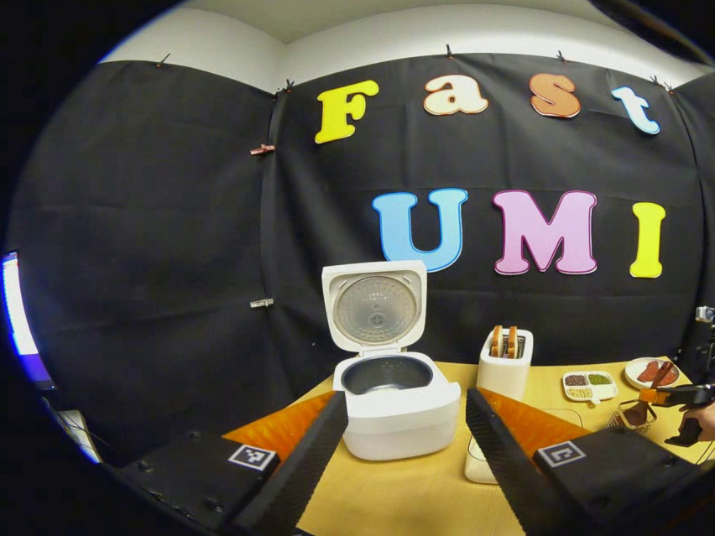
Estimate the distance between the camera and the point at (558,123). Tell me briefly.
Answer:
Close to 23.1 inches.
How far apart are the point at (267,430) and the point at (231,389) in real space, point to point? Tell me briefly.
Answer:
~41.9 inches
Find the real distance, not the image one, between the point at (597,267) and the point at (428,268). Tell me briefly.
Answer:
It comes to 23.3 inches.
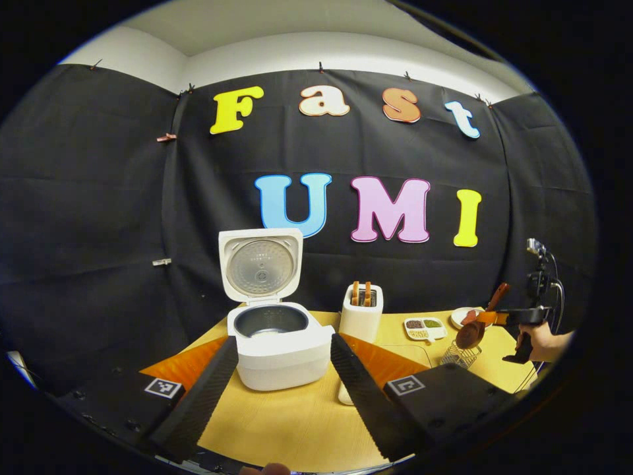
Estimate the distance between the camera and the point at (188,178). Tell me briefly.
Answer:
Close to 34.5 inches.
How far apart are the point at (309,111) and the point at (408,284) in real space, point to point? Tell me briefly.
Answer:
~39.2 inches
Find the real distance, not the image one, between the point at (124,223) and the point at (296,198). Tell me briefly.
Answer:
It comes to 30.9 inches.
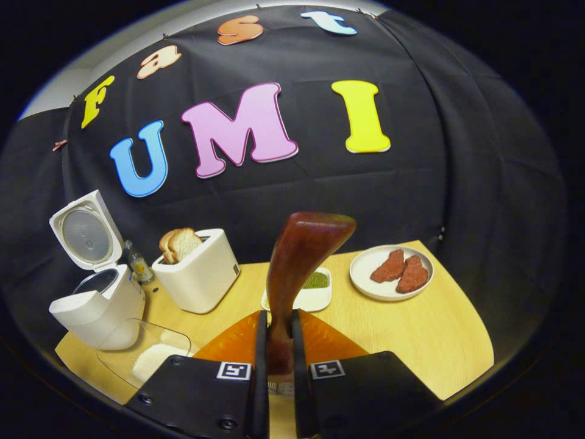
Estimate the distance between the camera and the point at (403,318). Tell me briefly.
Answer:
Close to 10.5 inches.
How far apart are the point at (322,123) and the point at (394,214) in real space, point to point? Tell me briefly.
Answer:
~16.6 inches
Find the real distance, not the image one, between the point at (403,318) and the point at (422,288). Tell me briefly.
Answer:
It comes to 2.9 inches.
